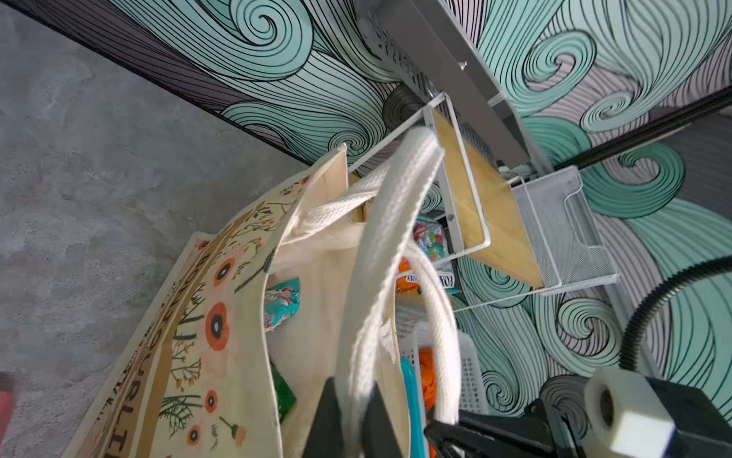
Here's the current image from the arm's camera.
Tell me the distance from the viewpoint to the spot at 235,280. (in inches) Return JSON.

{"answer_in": 7.0}

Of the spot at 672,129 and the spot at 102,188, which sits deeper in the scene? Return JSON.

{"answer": "spot at 672,129"}

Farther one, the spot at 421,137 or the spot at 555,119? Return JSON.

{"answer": "spot at 555,119"}

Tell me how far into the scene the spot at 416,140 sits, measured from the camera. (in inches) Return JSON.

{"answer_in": 3.8}

